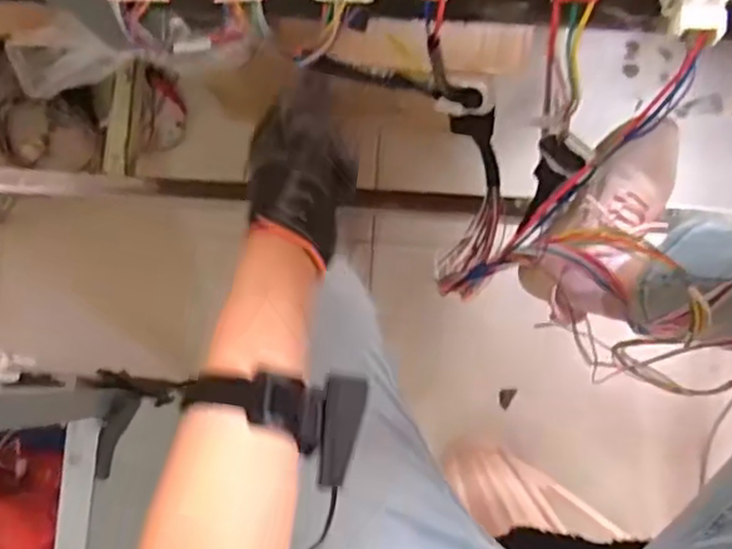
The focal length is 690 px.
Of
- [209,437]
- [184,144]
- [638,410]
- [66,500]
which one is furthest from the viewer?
[184,144]

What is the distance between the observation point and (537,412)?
1061 millimetres

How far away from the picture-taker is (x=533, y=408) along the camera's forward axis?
41.80 inches

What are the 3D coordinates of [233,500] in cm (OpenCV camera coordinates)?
(-6.9, 11.8, 35.1)

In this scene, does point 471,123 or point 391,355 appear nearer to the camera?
point 471,123

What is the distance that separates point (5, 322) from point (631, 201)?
0.957 meters

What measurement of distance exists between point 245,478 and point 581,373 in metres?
0.785

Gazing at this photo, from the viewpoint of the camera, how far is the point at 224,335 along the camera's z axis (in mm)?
394

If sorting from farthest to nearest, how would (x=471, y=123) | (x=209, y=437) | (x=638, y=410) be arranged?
(x=638, y=410) > (x=471, y=123) > (x=209, y=437)

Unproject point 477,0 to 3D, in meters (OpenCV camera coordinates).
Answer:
(0.056, -0.137, 0.363)

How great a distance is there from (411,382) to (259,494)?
81.3cm

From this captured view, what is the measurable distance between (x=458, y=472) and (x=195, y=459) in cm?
63.5

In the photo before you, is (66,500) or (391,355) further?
(391,355)

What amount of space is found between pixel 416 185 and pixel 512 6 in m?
0.756

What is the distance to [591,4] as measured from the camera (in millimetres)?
314

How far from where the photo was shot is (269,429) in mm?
379

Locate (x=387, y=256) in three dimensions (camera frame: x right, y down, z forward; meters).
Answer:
(0.035, -0.026, 1.152)

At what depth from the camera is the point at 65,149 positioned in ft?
3.848

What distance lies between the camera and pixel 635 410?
1.038m

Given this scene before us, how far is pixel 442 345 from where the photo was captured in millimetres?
1136

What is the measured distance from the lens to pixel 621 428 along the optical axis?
3.426ft

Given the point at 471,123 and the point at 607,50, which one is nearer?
the point at 471,123

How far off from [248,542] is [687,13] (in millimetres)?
315
